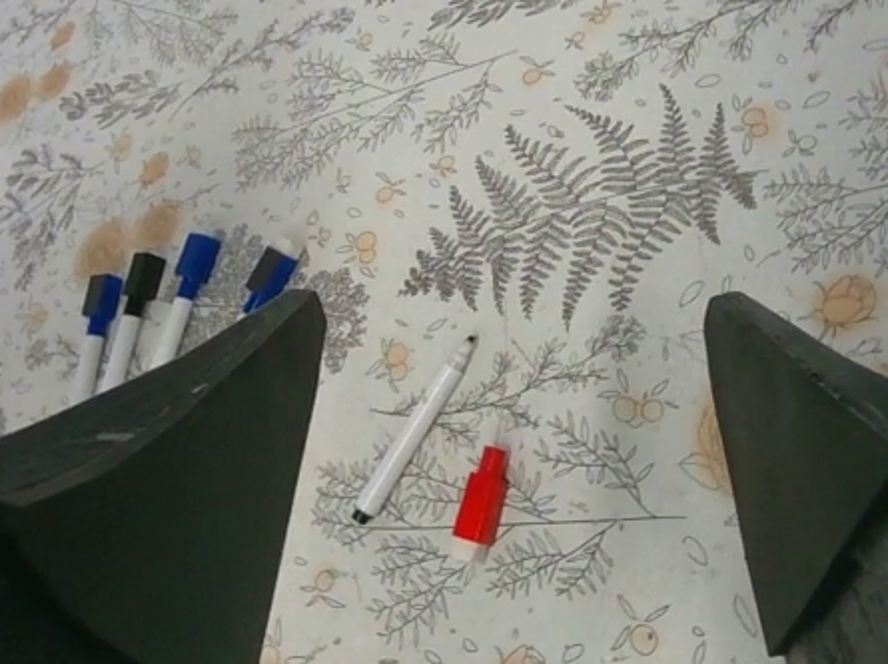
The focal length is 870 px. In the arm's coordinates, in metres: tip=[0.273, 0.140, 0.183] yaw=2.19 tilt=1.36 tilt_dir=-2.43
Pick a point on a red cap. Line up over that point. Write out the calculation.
Red cap: at (487, 485)
Where the gripper would land: (735, 471)
Error right in the image ≈ -0.089 m
Error up in the image ≈ -0.001 m
Image right, in the arm's axes = (cos(yaw), sin(yaw)) = (cos(2.19), sin(2.19)) = (-0.580, 0.814)
Image up, in the arm's axes = (-sin(yaw), cos(yaw)) = (-0.814, -0.580)
Move = error right × image right + error up × image up = -0.089 × (-0.580, 0.814) + (-0.001) × (-0.814, -0.580) = (0.052, -0.072) m
Goal = tip + move = (0.273, 0.140) + (0.052, -0.072) = (0.325, 0.068) m
Length of the move = √(0.052² + (-0.072)²) = 0.089 m
Lined up before moving (within 0.02 m)? 0.089 ≥ 0.02, so no
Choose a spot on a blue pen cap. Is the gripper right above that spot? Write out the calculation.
Blue pen cap: at (200, 252)
Where the gripper would land: (735, 471)
Error right in the image ≈ -0.250 m
Error up in the image ≈ 0.123 m
Image right, in the arm's axes = (cos(yaw), sin(yaw)) = (cos(2.19), sin(2.19)) = (-0.580, 0.814)
Image up, in the arm's axes = (-sin(yaw), cos(yaw)) = (-0.814, -0.580)
Move = error right × image right + error up × image up = -0.250 × (-0.580, 0.814) + 0.123 × (-0.814, -0.580) = (0.045, -0.275) m
Goal = tip + move = (0.273, 0.140) + (0.045, -0.275) = (0.318, -0.135) m
Length of the move = √(0.045² + (-0.275)²) = 0.279 m
Lined up (within 0.02 m)? 0.279 ≥ 0.02, so no
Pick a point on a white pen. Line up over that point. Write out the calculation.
White pen: at (430, 407)
Where the gripper would land: (735, 471)
Error right in the image ≈ -0.118 m
Error up in the image ≈ 0.033 m
Image right, in the arm's axes = (cos(yaw), sin(yaw)) = (cos(2.19), sin(2.19)) = (-0.580, 0.814)
Image up, in the arm's axes = (-sin(yaw), cos(yaw)) = (-0.814, -0.580)
Move = error right × image right + error up × image up = -0.118 × (-0.580, 0.814) + 0.033 × (-0.814, -0.580) = (0.042, -0.115) m
Goal = tip + move = (0.273, 0.140) + (0.042, -0.115) = (0.315, 0.025) m
Length of the move = √(0.042² + (-0.115)²) = 0.122 m
Lined up before moving (within 0.02 m)? 0.122 ≥ 0.02, so no
